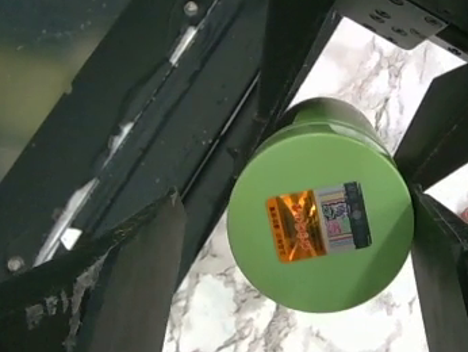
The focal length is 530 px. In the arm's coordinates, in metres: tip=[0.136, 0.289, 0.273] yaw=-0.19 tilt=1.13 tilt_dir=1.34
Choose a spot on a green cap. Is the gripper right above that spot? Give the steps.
Green cap: pixel (318, 225)
Where the gripper would land: (293, 209)
Error right in the picture ≈ 0.006 m
Error up in the picture ≈ -0.005 m
Picture right, in the arm's axes = (cos(yaw), sin(yaw)) = (cos(-0.19), sin(-0.19)) = (0.982, -0.189)
Picture up, in the arm's axes = (-sin(yaw), cos(yaw)) = (0.189, 0.982)
Move = error right * picture right + error up * picture up = 0.006 * (0.982, -0.189) + (-0.005) * (0.189, 0.982) = (0.005, -0.006) m
New position = tip + move = (0.136, 0.289) + (0.005, -0.006) = (0.141, 0.283) m
Distance to move = sqrt(0.005^2 + (-0.006)^2) = 0.008 m
Lined up (within 0.02 m)? 0.008 < 0.02, so yes
